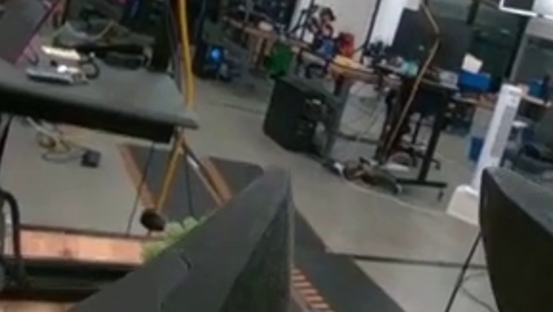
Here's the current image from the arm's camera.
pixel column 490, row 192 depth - 0.10 m
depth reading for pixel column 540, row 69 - 4.84 m
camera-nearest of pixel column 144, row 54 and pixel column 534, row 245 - pixel column 534, row 245
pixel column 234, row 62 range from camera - 5.50 m
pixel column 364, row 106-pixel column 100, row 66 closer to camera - pixel column 100, row 66
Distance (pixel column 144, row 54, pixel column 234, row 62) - 3.98 m
